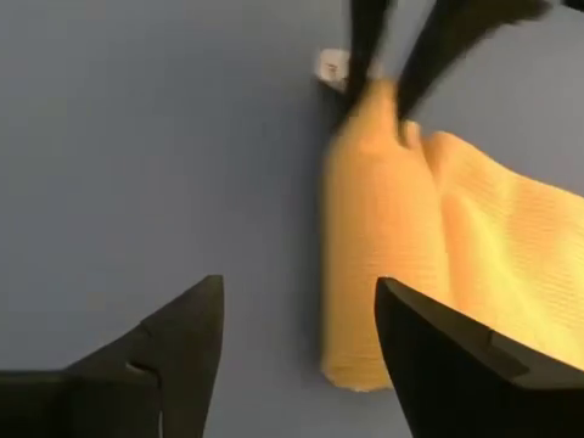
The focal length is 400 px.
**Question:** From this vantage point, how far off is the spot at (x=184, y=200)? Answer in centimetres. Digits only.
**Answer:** 16.0

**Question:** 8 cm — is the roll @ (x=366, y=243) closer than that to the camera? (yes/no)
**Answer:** No

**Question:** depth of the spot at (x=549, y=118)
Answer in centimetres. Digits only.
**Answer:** 30.7

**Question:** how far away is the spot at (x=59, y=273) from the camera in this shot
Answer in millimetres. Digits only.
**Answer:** 130

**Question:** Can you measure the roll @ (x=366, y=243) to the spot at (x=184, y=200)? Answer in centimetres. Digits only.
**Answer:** 7.7

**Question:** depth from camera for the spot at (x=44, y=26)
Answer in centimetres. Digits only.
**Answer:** 15.9

